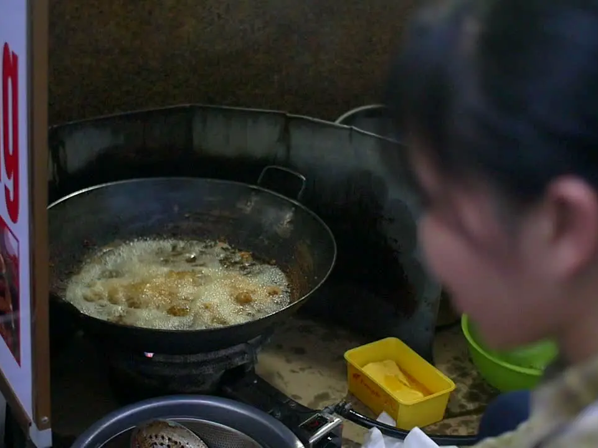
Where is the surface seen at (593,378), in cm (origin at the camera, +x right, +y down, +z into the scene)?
(23, 12, 59)

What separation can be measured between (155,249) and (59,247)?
189mm

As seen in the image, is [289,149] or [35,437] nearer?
[35,437]

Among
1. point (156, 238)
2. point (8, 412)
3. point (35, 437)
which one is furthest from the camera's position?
point (156, 238)

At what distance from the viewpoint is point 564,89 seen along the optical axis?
507 mm

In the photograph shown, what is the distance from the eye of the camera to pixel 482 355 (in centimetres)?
150

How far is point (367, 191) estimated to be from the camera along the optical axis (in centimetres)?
153

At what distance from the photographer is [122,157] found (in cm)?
159

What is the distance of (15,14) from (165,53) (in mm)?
952

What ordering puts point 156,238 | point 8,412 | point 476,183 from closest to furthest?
point 476,183, point 8,412, point 156,238

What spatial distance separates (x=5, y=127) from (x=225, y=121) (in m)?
0.82

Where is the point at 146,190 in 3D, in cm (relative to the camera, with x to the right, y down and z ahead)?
(-31, -7, 153)

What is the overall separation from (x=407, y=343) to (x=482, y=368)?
160mm

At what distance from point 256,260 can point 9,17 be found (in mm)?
841

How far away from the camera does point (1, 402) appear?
4.07 ft

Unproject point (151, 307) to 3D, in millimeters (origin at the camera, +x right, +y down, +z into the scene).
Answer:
(-258, 147, 1346)

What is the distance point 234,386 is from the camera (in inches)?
51.1

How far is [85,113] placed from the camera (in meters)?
1.65

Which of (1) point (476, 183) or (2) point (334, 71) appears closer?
(1) point (476, 183)

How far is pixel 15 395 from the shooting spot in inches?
39.3

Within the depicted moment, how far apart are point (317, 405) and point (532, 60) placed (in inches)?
42.5

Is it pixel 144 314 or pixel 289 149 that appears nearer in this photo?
pixel 144 314

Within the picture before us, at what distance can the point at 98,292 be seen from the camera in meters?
1.38
